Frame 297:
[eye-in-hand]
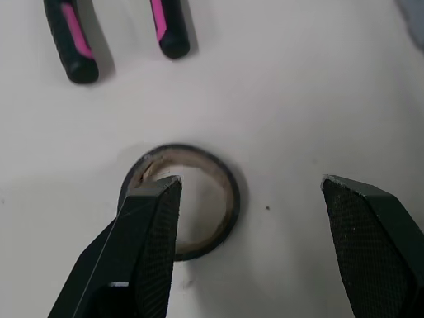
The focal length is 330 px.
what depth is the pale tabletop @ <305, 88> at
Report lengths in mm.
132 mm.
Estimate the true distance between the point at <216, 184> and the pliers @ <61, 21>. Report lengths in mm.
92 mm.
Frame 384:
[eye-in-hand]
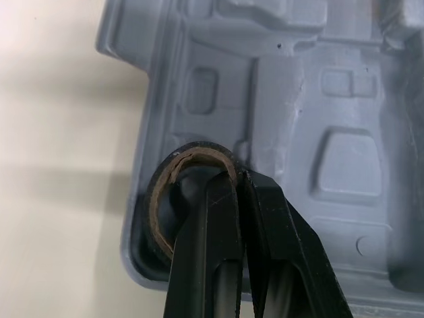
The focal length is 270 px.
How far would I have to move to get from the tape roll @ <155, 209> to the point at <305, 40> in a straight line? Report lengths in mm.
99 mm.
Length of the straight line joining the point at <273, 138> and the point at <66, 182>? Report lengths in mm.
89 mm.
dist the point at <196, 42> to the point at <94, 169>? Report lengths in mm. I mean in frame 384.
73 mm.
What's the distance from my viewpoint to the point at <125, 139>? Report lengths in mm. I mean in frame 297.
127 mm.
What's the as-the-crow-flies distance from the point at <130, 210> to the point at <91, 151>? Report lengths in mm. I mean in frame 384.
39 mm.
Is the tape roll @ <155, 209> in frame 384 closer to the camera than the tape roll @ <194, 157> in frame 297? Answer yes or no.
Yes.
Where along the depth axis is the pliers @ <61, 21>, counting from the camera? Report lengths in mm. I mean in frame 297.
134 mm.
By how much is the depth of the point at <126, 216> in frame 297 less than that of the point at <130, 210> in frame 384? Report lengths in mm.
22 mm.
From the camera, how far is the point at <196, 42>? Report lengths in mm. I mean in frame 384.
120 mm.
